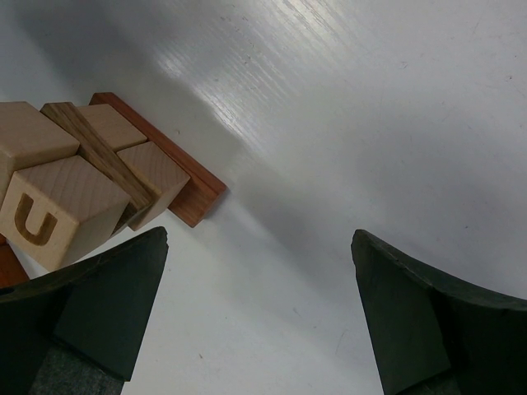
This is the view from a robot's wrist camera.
If a torch held at the camera lights two identical objects, which ends up lit more strongly, the marked tan cube at (62, 209) or the light tan cube at (112, 127)?
the marked tan cube
Considering only the light tan cube at (112, 127) and the marked tan cube at (62, 209), is the light tan cube at (112, 127) in the background or the foreground?
the background
If y increases upward from the bottom of the image, is the y of the marked tan cube at (62, 209) minus the y of the light tan cube at (112, 127) negative or positive?
negative
If the light tan cube at (112, 127) were shoved to the left across the picture, would it head toward the middle or the edge?
the edge
